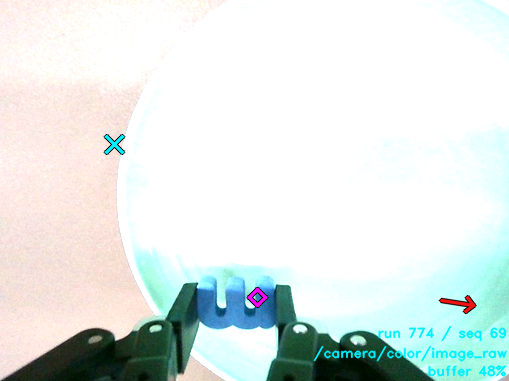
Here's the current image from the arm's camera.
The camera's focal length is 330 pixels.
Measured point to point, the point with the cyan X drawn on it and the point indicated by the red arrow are 19.8 centimeters apart.
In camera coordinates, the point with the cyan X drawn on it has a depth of 17.5 centimeters.
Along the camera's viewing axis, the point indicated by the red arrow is 15.6 centimeters out.
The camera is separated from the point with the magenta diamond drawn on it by 14.9 centimeters.
